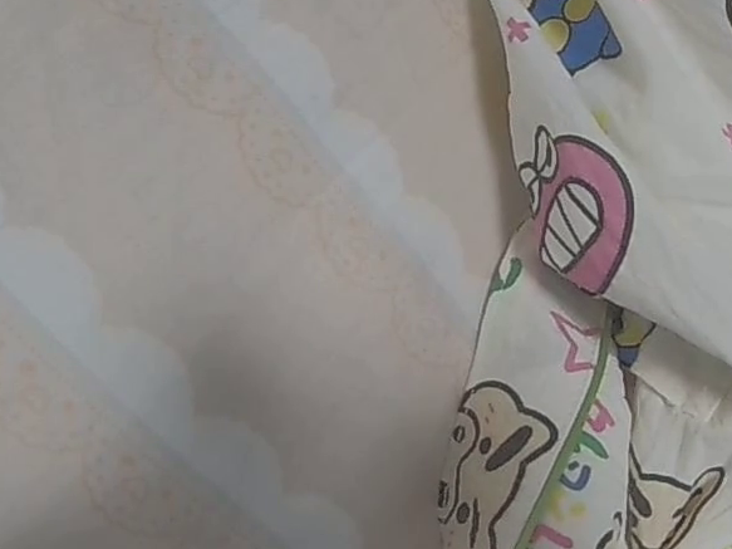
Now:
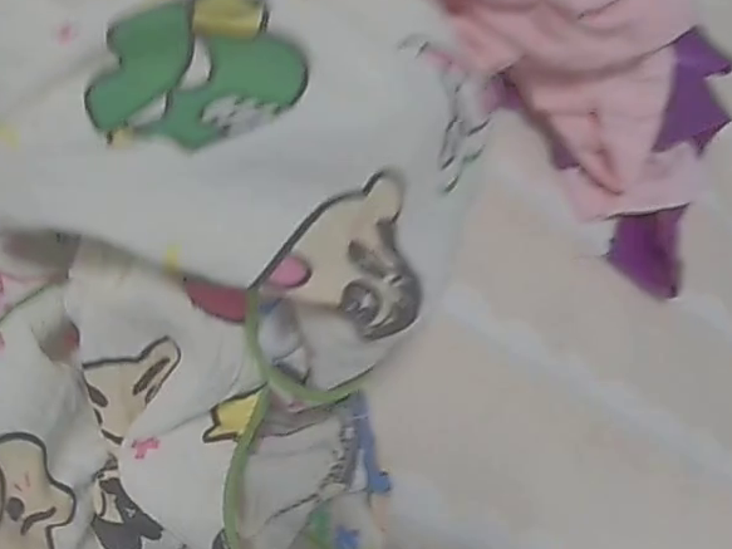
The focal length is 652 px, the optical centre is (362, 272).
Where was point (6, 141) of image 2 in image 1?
[671, 229]
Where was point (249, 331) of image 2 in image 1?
out of view
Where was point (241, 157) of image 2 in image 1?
out of view
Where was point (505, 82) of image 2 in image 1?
out of view
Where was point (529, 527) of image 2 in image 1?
out of view
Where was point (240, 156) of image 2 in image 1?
out of view
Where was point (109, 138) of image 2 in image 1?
out of view
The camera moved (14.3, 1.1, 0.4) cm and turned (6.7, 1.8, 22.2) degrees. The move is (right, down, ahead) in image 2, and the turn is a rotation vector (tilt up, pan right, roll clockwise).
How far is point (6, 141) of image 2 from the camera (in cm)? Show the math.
Same point in image 1: (671, 229)
Lens distortion: too large to triangulate
Depth ~ 13.8 cm
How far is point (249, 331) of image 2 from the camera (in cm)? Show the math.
Same point in image 1: out of view, so can't triangulate
Depth ~ 14.2 cm
